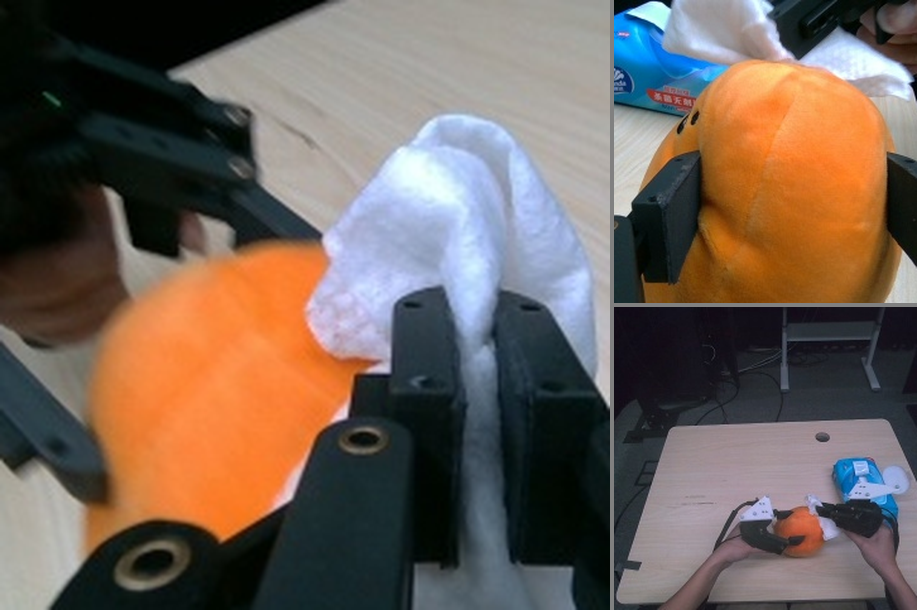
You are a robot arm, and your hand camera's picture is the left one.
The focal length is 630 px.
How far away does the bunched white wipe at x=470, y=219 sit from the point where this was shot?
It's 0.095 metres away.
From the viewpoint of this shot, is the point at x=470, y=424 under 0.2 metres away? (yes/no)
Yes
Say the depth of the point at x=502, y=78.
It's 0.400 metres away.
the point at x=211, y=93 or the point at x=70, y=294 nearer to camera
The point at x=70, y=294 is in front.
Along the viewing direction, how far away is the point at x=294, y=594?
Its depth is about 0.049 metres.
